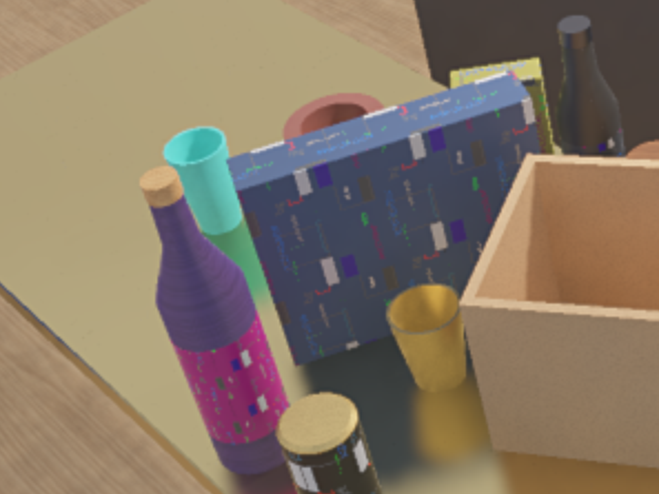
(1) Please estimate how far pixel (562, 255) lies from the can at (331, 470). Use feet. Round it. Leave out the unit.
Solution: 1
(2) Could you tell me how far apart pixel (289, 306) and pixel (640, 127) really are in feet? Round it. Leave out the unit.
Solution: 3
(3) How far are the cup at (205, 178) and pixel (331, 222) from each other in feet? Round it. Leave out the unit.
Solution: 1
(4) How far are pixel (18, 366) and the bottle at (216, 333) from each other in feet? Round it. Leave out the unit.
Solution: 5
